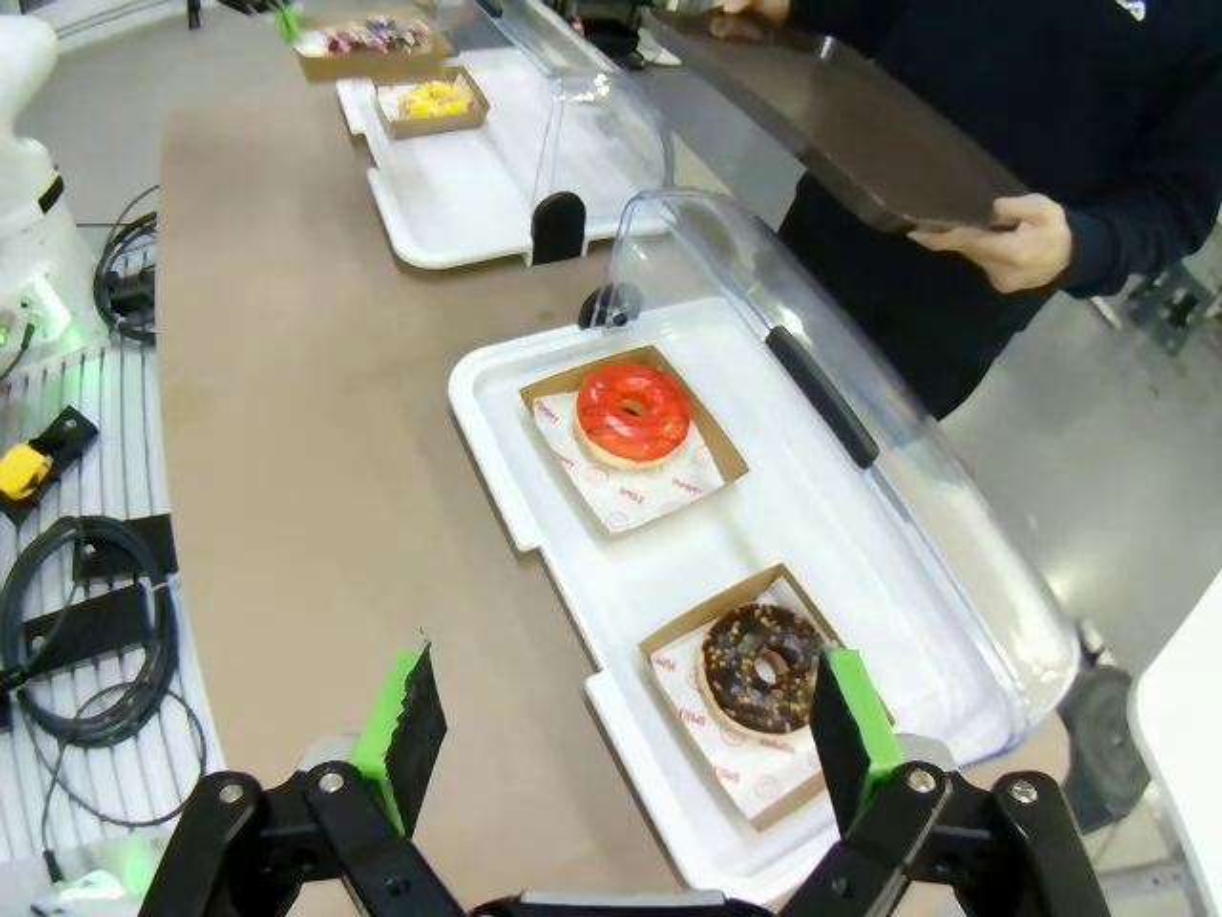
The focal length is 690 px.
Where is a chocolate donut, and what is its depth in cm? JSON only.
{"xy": [760, 698], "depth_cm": 42.3}
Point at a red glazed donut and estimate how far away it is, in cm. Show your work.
Location: (634, 419)
Edge pixels: (575, 417), (690, 417)
Size in the image = 690 - 575 = 115 px
Physical size ≈ 8.8 cm
Depth = focal length × physical size / size in the image = 690 × 8.8 / 115 = 52.8 cm
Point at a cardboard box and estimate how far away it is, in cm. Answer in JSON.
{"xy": [401, 128], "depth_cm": 72.7}
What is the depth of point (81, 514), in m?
0.58
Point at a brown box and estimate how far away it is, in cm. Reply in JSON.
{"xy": [422, 62], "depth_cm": 49.7}
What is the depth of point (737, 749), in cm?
41.5
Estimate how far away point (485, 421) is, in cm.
51.5
